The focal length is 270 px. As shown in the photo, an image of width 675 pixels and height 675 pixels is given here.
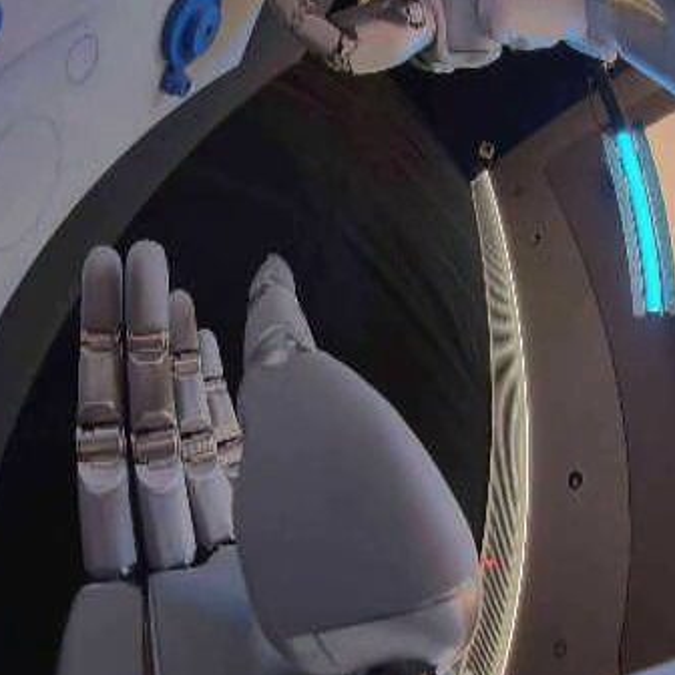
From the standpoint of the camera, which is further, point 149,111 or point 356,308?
point 356,308

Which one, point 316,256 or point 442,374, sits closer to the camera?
point 316,256

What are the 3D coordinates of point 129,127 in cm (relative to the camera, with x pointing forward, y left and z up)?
(14.8, 15.1, 13.9)

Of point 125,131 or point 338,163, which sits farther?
point 338,163

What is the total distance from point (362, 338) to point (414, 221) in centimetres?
66.1

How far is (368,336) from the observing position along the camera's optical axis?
77.7cm

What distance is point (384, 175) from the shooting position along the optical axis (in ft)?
3.700

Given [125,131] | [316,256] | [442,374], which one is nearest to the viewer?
[125,131]

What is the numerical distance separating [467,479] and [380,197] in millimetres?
955

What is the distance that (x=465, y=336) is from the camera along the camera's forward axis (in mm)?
1229

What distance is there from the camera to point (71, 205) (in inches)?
4.73

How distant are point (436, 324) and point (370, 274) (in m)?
0.374

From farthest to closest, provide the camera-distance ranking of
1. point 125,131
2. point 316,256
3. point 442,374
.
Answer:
1. point 442,374
2. point 316,256
3. point 125,131

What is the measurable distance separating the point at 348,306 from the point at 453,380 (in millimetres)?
564

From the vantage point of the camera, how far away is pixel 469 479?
3.257 ft

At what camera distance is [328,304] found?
709 millimetres

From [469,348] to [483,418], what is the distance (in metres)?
0.273

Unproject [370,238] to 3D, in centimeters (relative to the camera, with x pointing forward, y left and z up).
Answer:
(91.5, -11.7, 27.2)

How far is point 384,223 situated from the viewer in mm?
1001

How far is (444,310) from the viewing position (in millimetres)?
1147

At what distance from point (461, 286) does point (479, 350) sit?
275 mm

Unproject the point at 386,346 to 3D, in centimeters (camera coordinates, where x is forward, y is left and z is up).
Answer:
(82.1, -14.9, -2.0)

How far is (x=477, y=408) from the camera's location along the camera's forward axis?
115.9cm
